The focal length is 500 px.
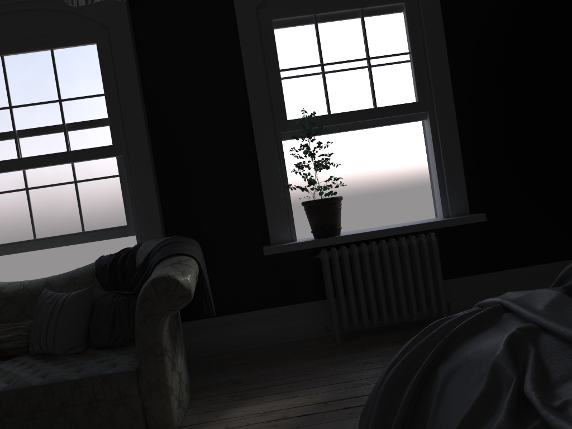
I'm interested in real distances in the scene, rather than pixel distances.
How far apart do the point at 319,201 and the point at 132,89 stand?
1916 millimetres

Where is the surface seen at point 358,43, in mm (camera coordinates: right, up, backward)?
(657, 1644, -4496)

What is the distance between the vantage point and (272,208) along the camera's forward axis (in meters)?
4.43

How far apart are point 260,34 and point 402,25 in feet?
4.27

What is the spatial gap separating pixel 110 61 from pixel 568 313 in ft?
13.2

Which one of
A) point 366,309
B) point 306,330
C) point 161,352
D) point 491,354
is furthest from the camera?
point 306,330

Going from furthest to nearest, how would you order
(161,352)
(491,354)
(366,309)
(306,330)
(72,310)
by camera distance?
(306,330), (366,309), (72,310), (161,352), (491,354)

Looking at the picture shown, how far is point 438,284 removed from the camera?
4294 mm

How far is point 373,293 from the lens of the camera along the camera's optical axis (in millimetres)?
4246

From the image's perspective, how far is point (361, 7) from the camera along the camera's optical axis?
14.7ft

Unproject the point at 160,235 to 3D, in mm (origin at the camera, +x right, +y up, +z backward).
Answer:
(-1113, -98, -4376)

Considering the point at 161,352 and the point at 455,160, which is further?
the point at 455,160

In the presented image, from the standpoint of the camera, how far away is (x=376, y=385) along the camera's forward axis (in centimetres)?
225

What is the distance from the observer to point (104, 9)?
431 centimetres

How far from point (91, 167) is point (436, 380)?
3644mm

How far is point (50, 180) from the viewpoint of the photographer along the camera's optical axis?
4417mm

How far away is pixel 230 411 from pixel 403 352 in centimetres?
145

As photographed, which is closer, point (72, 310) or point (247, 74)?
point (72, 310)

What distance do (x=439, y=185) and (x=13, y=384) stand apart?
3658 mm

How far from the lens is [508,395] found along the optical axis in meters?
1.35

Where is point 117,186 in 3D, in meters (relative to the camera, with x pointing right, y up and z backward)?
(-1.52, 0.34, -4.45)

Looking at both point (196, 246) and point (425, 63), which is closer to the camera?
point (196, 246)

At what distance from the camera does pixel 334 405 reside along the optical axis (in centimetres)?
299
